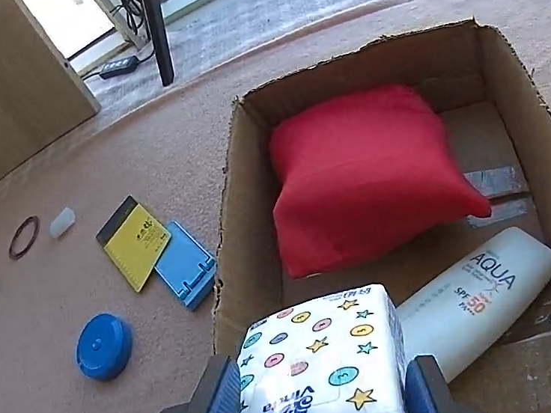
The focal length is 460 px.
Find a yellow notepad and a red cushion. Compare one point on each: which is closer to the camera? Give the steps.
Yellow notepad: pixel (136, 243), depth ≈ 34.8 cm
Red cushion: pixel (371, 179), depth ≈ 22.1 cm
Depths: 22.1 < 34.8
Answer: red cushion
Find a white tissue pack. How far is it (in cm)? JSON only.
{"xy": [326, 396], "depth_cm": 11.4}
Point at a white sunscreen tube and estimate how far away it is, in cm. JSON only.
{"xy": [482, 304], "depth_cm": 19.9}
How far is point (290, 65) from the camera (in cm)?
38.8
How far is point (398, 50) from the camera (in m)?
0.260
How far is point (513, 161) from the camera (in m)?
0.254
